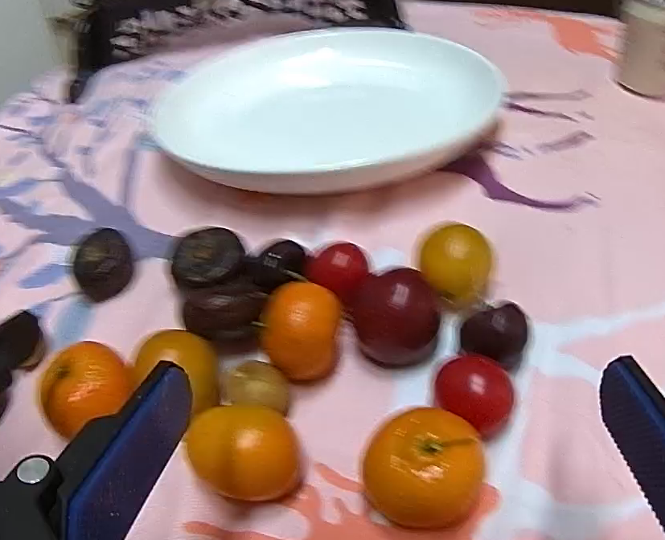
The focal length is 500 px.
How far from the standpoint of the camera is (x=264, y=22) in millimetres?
524

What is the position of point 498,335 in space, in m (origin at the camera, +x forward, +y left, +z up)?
(0.180, -0.063, -0.026)

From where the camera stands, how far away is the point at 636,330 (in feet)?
0.63

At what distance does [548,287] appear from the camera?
0.722 feet

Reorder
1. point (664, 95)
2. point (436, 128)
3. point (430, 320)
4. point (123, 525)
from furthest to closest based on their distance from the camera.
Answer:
point (664, 95) → point (436, 128) → point (430, 320) → point (123, 525)

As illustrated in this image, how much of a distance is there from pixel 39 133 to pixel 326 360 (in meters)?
0.42

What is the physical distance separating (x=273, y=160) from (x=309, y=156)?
0.96 inches

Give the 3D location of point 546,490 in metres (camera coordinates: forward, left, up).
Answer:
(0.151, -0.072, -0.080)

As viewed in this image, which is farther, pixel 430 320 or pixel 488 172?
pixel 488 172

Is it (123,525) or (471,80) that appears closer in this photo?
(123,525)

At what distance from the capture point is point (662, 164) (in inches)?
10.93

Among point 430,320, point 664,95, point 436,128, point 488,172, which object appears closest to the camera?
point 430,320

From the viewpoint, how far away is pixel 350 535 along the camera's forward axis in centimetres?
15.2

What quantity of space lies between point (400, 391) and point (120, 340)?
13.7 centimetres

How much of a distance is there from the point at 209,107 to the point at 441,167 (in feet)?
0.66

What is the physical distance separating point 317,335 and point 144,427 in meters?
0.10

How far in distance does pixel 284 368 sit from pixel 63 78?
1.838 feet

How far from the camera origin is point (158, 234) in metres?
0.28

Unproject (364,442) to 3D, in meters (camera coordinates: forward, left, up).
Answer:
(0.179, -0.011, -0.065)

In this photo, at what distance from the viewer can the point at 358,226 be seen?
0.27 meters

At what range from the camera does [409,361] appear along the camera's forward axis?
0.641ft

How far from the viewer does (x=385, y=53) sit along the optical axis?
1.362 ft
